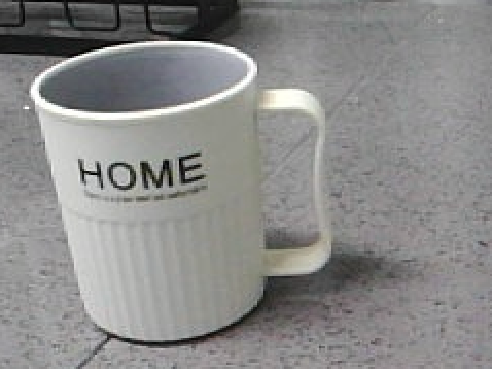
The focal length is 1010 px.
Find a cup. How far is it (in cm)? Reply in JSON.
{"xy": [151, 124], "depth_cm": 34.4}
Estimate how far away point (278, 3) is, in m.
0.800
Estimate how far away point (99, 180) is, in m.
0.358
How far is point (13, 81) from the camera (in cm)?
67.8
